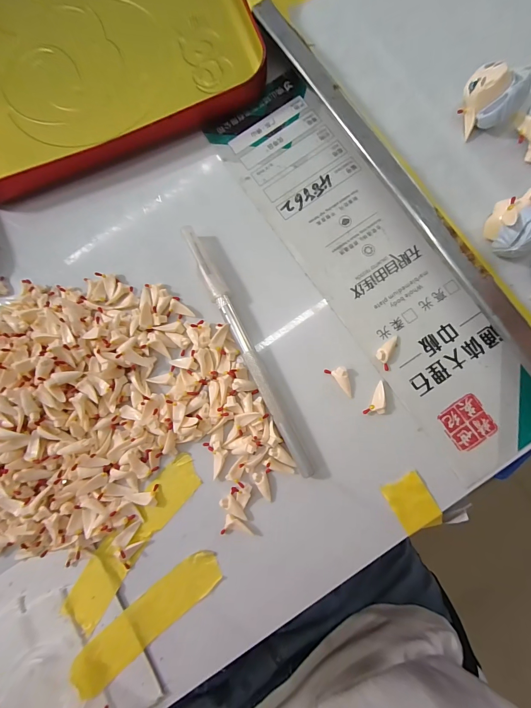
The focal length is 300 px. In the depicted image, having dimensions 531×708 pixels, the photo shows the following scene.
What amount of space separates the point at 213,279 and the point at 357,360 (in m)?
0.089

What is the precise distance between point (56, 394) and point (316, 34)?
0.257m

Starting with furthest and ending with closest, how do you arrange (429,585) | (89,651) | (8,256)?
(429,585) > (8,256) > (89,651)

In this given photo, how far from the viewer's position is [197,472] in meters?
0.157

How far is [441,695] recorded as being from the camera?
0.192m

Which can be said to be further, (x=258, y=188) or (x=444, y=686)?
(x=444, y=686)

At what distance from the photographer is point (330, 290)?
166 millimetres

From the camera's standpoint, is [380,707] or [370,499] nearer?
[370,499]

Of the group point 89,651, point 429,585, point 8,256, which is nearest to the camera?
point 89,651

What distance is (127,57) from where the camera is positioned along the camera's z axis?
0.632ft

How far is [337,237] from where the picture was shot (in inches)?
6.64

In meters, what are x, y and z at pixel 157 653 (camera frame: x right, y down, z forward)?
(-0.053, 0.147, 0.146)

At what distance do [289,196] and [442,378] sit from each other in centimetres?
13.2

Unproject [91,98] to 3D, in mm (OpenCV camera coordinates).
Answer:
(-112, -165, 192)

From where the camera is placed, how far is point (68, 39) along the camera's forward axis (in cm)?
19.7

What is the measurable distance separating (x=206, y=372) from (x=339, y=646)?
27.8cm

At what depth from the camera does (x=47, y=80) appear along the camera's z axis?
0.193 m

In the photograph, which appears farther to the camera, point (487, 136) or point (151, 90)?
point (151, 90)

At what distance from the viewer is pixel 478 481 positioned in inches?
5.82

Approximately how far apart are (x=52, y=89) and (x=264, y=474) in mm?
273

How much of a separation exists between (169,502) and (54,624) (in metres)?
0.077

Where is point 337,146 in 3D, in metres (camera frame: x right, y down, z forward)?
(0.043, -0.122, 0.175)

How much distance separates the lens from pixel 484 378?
15.4 centimetres
